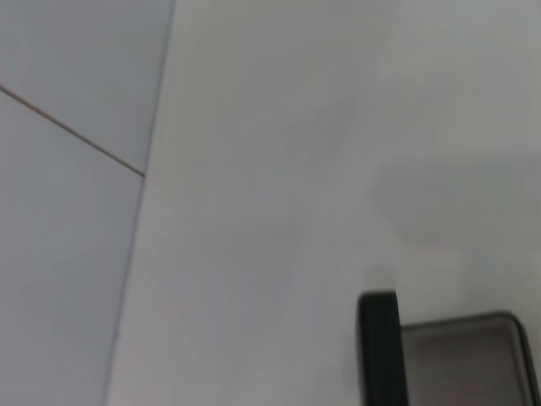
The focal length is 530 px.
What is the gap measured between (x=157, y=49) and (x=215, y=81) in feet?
0.248

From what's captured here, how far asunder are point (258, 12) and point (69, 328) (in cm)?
28.7

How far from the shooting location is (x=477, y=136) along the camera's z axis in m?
0.315

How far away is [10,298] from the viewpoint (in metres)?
0.330

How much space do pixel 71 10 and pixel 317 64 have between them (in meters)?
0.191

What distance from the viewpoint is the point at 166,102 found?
18.90 inches

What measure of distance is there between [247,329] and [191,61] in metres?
0.253

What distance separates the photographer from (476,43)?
32.2 cm

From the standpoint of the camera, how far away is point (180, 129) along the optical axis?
451 millimetres

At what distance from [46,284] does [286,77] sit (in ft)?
0.742

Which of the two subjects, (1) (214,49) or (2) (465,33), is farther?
(1) (214,49)

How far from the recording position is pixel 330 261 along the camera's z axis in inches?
13.40

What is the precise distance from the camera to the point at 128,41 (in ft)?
1.488

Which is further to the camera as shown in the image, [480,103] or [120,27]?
[120,27]

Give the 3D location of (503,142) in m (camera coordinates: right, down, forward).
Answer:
(0.133, -0.035, 0.306)

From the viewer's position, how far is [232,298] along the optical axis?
14.48 inches

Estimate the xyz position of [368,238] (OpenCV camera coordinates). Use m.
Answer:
(0.061, 0.022, 0.330)

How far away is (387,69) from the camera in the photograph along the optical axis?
0.357 m

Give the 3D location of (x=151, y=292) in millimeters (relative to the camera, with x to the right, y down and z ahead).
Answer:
(-90, 68, 402)

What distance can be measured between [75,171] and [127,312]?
114mm
